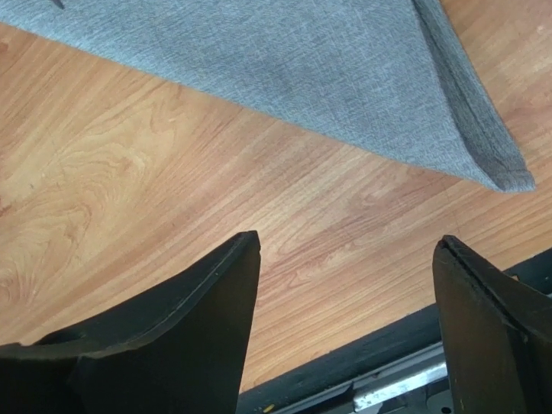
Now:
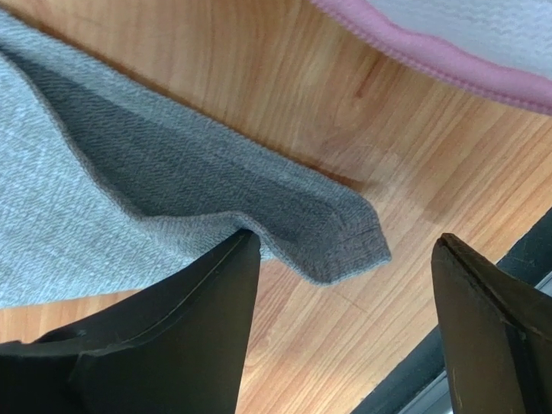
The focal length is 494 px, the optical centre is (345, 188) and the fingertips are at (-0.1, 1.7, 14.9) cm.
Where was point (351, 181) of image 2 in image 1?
[515, 140]
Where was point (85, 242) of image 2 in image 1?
[343, 97]
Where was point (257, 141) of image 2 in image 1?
[484, 88]
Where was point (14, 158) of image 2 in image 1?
[346, 28]
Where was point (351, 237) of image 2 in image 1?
[514, 171]
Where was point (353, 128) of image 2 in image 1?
[537, 108]
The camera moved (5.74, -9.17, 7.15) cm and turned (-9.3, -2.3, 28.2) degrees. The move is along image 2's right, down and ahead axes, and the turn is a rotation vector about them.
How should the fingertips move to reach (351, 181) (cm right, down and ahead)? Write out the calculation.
In image 1: (515, 140)
Lens distortion: small
Corrected for the turn = (515, 140) rotated by (9.3, 2.3, -28.2) degrees = (479, -26)
Disparity in y = -26 − 181 = -207 px
Pixels from centre = -26 − 188 = -214 px
Depth = (focal length × move down − pixels from centre × move ahead) ÷ disparity = (494 × (-9.17) − (-214) × 7.15) ÷ (-207) = (-4529.98 − (-1530.1)) ÷ (-207) = -2999.88 ÷ (-207) = 14.5 cm
Right of the camera = (x − centre x) × depth ÷ focal length = (351 − 345) × 14.5 ÷ 494 = 0.2 cm
Down from the camera = (y − centre y) × depth ÷ focal length = (181 − 188) × 14.5 ÷ 494 = -0.2 cm
Offset = (right, down, depth) − fingertips = (0.2, -0.2, 14.5) − (-0.1, 1.7, 14.9) = (0.3, -1.9, -0.4) cm
Would closing now pinch that exact spot? maybe
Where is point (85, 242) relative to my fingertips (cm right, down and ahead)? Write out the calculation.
In image 1: (343, 97)
Lens distortion: small
Corrected for the turn = (343, 97) rotated by (9.3, 2.3, -28.2) degrees = (298, 22)
Disparity in y = 22 − 242 = -220 px
Pixels from centre = 22 − 188 = -166 px
Depth = (focal length × move down − pixels from centre × move ahead) ÷ disparity = (494 × (-9.17) − (-166) × 7.15) ÷ (-220) = (-4529.98 − (-1186.9)) ÷ (-220) = -3343.08 ÷ (-220) = 15.2 cm
Right of the camera = (x − centre x) × depth ÷ focal length = (85 − 345) × 15.2 ÷ 494 = -8.0 cm
Down from the camera = (y − centre y) × depth ÷ focal length = (242 − 188) × 15.2 ÷ 494 = 1.7 cm
Offset = (right, down, depth) − fingertips = (-8.0, 1.7, 15.2) − (-0.1, 1.7, 14.9) = (-7.9, 0.0, 0.3) cm
Would closing now pinch that exact spot? no
